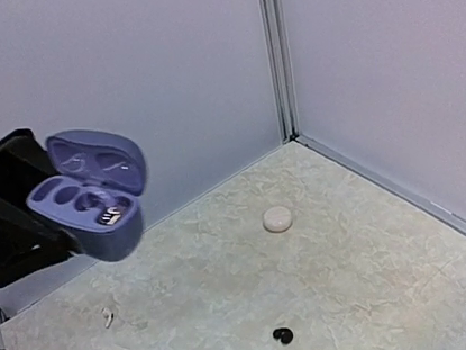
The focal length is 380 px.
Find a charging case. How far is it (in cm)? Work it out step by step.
Pixel: (91, 203)
Endpoints: (76, 241), (112, 134)
Apparent size = √((112 − 76)² + (241 − 134)²) = 113 px
Real size ≈ 4.9 cm
Distance from the camera = focal length × real size / apparent size = 380 × 4.9 / 113 = 16.5 cm
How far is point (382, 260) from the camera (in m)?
0.55
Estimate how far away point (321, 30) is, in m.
0.63
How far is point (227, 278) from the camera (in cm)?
58.0
